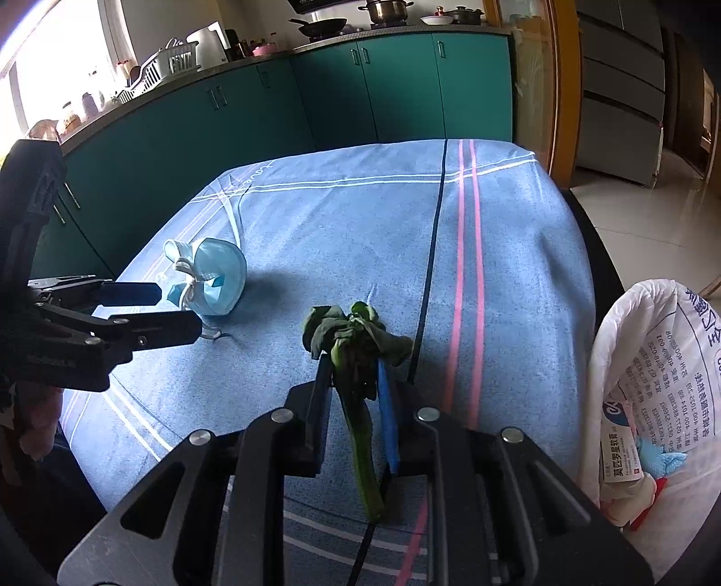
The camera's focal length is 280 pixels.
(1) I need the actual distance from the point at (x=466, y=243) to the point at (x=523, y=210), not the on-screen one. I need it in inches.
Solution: Approximately 2.6 in
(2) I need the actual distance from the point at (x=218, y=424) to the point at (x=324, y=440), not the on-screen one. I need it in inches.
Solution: Approximately 3.9 in
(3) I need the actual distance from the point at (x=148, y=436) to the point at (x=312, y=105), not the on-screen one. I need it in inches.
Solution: Approximately 71.4 in
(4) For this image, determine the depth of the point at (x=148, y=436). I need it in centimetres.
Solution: Approximately 13.3 cm
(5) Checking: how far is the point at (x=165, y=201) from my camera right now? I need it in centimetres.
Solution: Approximately 71.9 cm
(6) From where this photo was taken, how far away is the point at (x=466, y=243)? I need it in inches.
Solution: Approximately 7.6 in
